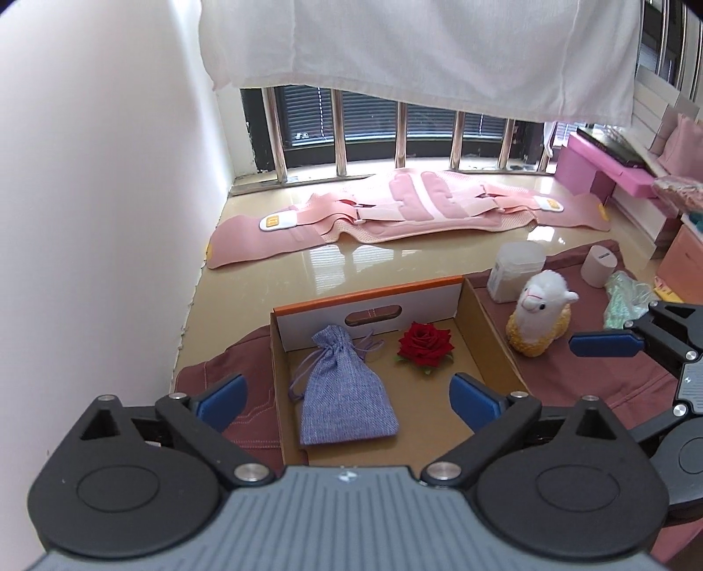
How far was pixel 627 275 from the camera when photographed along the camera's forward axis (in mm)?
439

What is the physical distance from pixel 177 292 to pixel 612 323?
624mm

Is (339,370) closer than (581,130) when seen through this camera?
Yes

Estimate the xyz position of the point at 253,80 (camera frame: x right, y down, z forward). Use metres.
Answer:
(-0.152, -0.341, 0.423)

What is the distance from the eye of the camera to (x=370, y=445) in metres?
0.307

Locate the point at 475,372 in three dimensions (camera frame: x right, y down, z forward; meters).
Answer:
(0.147, 0.090, 0.356)

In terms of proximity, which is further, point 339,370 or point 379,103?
point 379,103

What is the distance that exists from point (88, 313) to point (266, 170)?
0.618m

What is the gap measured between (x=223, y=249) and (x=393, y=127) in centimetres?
49.8

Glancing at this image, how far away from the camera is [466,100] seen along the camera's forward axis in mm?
529

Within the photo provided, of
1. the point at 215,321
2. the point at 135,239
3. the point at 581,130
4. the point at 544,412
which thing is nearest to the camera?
the point at 544,412

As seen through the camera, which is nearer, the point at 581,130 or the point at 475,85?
the point at 475,85

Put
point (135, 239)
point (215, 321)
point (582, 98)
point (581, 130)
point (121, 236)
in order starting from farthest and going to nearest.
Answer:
point (581, 130) → point (582, 98) → point (215, 321) → point (135, 239) → point (121, 236)

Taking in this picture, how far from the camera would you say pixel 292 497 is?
51 mm

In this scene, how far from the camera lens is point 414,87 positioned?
504 millimetres

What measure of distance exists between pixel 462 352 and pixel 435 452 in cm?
13.0

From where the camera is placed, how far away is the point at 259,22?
0.361 m

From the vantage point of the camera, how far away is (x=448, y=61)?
18.45 inches

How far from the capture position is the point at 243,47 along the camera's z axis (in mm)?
383

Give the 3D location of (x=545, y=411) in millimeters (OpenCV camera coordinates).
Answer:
(59, 35, 81)

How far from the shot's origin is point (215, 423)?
0.102m

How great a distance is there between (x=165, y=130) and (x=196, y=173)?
12.7 cm

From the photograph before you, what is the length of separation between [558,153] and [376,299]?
74.5 centimetres
